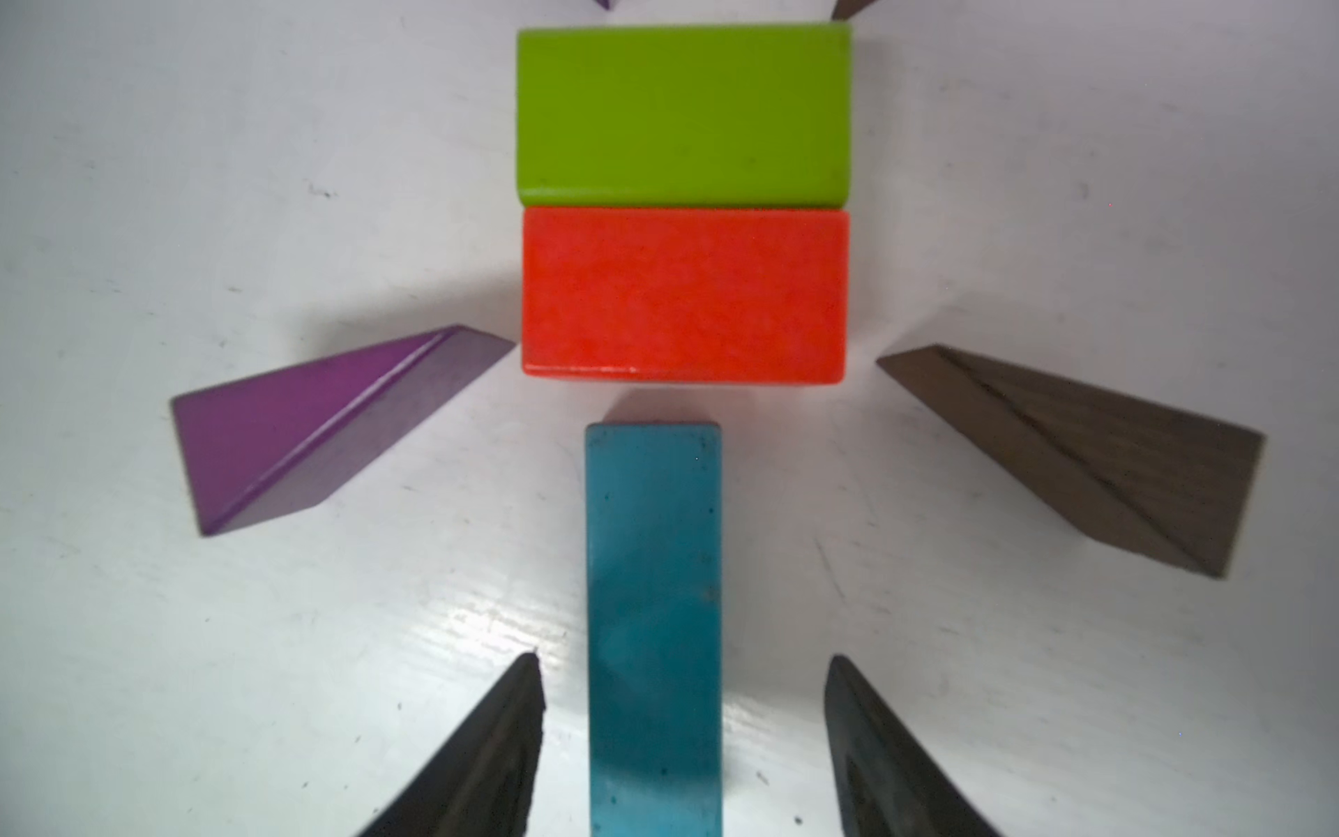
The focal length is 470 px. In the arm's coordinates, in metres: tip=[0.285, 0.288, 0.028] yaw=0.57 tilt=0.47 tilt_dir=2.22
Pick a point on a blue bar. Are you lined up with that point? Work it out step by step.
Blue bar: at (654, 582)
Where the gripper would land: (675, 663)
Offset right in the image ≈ -0.005 m
Offset up in the image ≈ 0.016 m
Image right, in the arm's axes = (cos(yaw), sin(yaw)) = (cos(0.57), sin(0.57)) = (0.842, 0.540)
Image up, in the arm's axes = (-sin(yaw), cos(yaw)) = (-0.540, 0.842)
Move = offset right × image right + offset up × image up = -0.005 × (0.842, 0.540) + 0.016 × (-0.540, 0.842) = (-0.013, 0.011) m
New position = tip + move = (0.285, 0.288) + (-0.013, 0.011) = (0.272, 0.299) m
Distance to move = √((-0.013)² + 0.011²) = 0.017 m
Lined up (within 0.02 m)? 0.017 < 0.02, so yes
